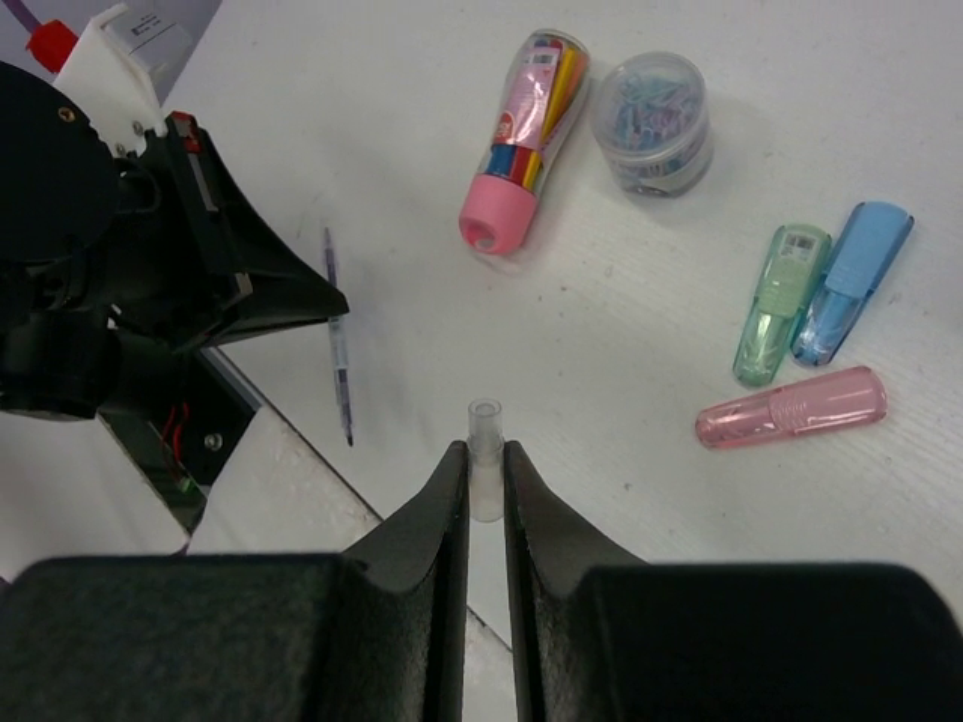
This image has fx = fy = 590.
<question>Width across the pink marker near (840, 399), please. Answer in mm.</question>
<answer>approx. 23 millimeters</answer>
